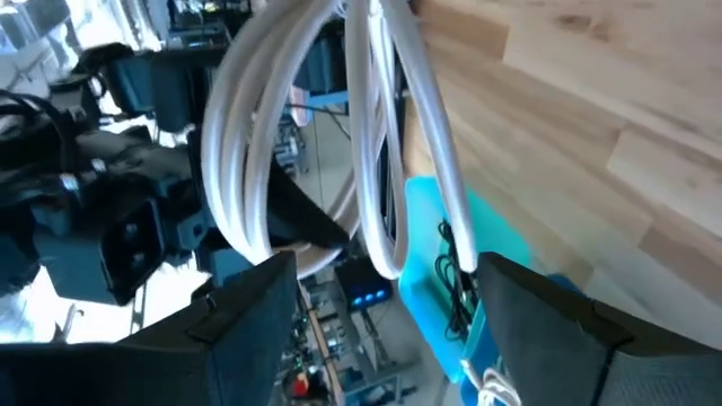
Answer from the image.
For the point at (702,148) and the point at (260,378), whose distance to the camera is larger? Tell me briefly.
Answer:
Looks like the point at (702,148).
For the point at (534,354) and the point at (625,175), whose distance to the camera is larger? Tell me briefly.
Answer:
Looks like the point at (625,175).
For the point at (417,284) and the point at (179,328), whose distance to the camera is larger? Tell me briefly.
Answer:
Looks like the point at (417,284).
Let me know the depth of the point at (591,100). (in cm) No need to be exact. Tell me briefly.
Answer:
29 centimeters, roughly.
